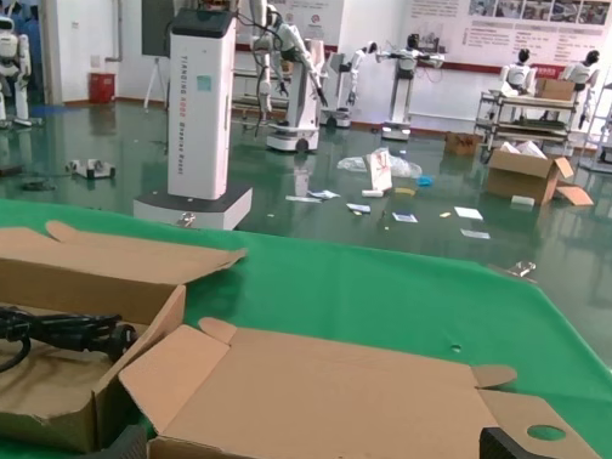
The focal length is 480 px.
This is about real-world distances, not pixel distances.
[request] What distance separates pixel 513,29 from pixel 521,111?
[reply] 1.14 m
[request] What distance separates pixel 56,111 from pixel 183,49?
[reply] 5.27 m
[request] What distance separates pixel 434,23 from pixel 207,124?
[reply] 5.05 m
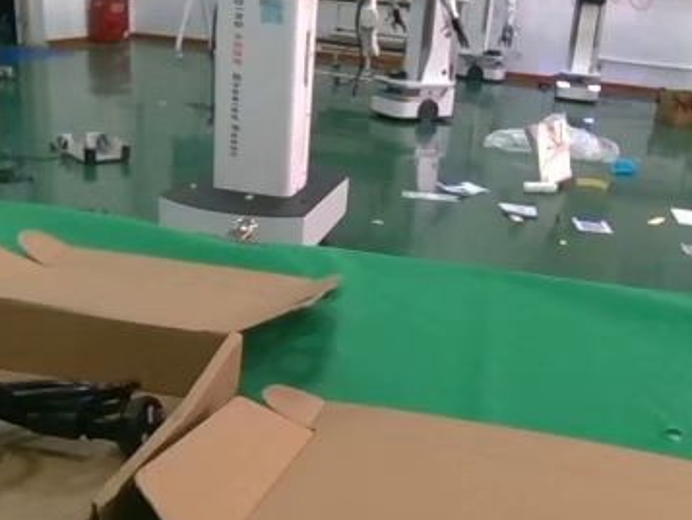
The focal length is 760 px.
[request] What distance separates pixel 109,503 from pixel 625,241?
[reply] 3.33 m
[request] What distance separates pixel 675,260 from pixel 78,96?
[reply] 4.30 m
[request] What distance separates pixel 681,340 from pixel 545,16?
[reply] 6.46 m
